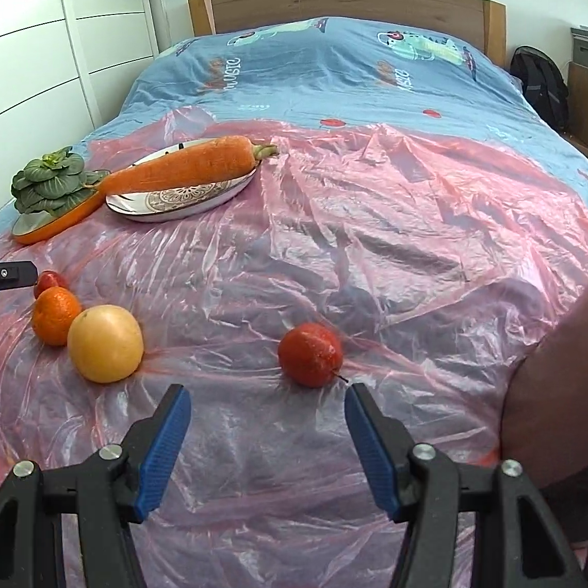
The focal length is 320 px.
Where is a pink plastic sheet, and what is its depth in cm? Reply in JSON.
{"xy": [379, 249], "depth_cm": 20.7}
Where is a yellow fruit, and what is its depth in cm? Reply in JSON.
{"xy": [105, 344], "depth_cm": 16.9}
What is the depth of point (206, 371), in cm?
17.5
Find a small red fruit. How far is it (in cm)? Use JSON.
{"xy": [311, 354], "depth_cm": 15.0}
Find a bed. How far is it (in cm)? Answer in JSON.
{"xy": [328, 64], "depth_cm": 71.3}
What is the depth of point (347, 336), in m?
0.172
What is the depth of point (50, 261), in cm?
27.2
